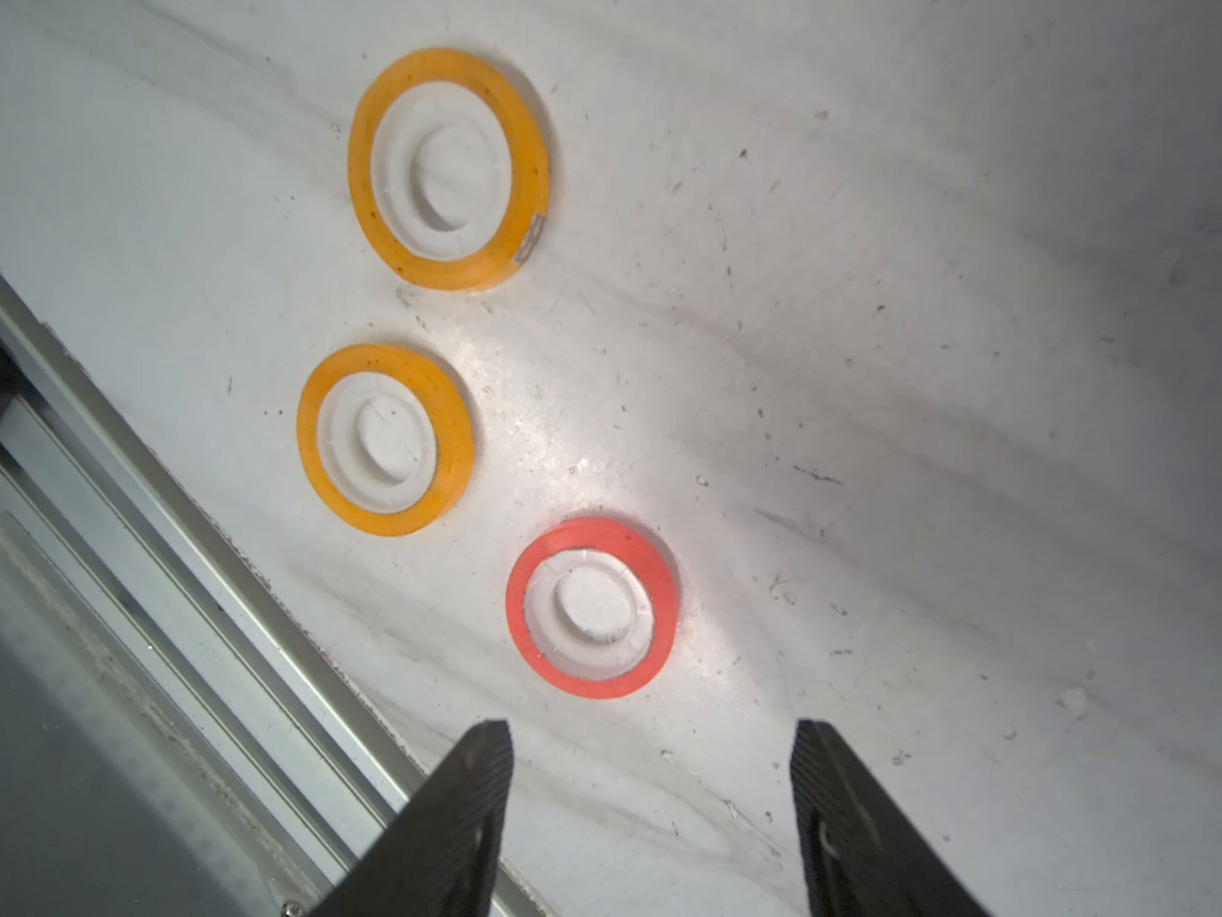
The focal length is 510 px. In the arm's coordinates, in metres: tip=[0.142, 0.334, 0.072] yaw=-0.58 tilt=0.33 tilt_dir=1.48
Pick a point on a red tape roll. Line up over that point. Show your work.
Red tape roll: at (592, 609)
Spot straight below the gripper: (688, 605)
Gap right in the image ≈ -0.030 m
Gap up in the image ≈ -0.003 m
Image right, in the arm's axes = (cos(yaw), sin(yaw)) = (cos(-0.58), sin(-0.58)) = (0.836, -0.548)
Image up, in the arm's axes = (-sin(yaw), cos(yaw)) = (0.548, 0.836)
Move = gap right * image right + gap up * image up = -0.030 * (0.836, -0.548) + (-0.003) * (0.548, 0.836) = (-0.027, 0.014) m
New position = tip + move = (0.142, 0.334) + (-0.027, 0.014) = (0.115, 0.348) m
Length of the move = sqrt((-0.027)^2 + 0.014^2) = 0.030 m
Lined up before the move (within 0.02 m)? 0.030 >= 0.02, so no
